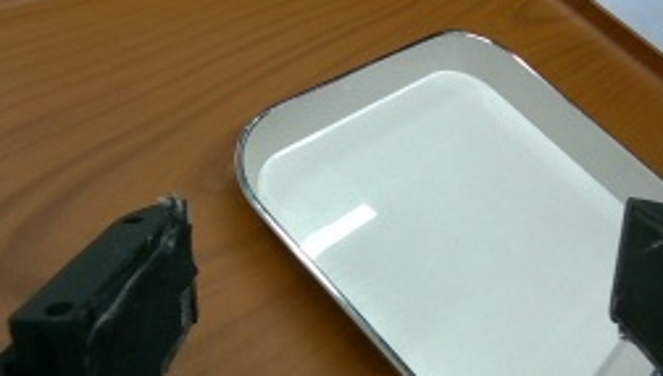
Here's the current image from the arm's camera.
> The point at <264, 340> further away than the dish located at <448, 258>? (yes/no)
No
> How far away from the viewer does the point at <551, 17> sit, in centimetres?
Depth: 32.3 centimetres.
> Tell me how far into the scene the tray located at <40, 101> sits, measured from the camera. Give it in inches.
Approximately 8.2 inches.
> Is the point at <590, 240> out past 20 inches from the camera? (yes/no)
No
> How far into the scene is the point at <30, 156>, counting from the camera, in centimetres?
It's about 19.4 centimetres away.
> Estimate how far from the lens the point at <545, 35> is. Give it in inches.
About 12.2 inches.
